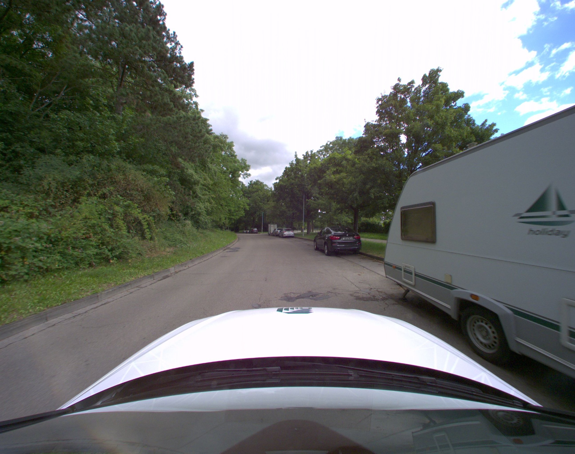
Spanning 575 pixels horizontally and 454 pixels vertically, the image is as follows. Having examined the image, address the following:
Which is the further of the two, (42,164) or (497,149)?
(42,164)

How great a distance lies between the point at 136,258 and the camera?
25.5ft

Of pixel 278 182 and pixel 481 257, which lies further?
pixel 278 182

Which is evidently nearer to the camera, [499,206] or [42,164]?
[499,206]

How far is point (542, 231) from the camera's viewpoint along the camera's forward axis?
6.15 ft

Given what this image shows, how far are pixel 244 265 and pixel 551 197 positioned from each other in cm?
857

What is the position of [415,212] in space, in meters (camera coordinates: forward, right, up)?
(3.84, 2.21, 0.23)

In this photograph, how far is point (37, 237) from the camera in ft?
15.4

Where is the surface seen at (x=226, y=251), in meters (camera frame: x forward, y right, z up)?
(15.08, -4.55, -1.77)

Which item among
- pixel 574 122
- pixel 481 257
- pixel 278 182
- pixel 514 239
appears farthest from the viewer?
pixel 278 182

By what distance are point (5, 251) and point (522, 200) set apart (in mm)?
8061

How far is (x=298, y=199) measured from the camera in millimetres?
36808

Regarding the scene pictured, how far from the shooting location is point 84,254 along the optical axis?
594 cm

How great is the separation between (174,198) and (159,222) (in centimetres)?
127

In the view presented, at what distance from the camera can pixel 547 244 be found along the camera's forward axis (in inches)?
72.2

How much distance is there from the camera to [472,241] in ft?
8.45

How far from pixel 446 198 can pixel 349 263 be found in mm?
6357

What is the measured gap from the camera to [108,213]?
7.16 m

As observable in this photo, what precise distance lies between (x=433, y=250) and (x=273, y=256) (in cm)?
931

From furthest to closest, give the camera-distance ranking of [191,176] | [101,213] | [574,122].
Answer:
[191,176] → [101,213] → [574,122]

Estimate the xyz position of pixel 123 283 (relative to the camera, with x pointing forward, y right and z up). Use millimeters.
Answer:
(5491, -4293, -1462)

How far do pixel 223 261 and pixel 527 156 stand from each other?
1015 cm

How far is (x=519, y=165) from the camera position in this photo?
203 cm
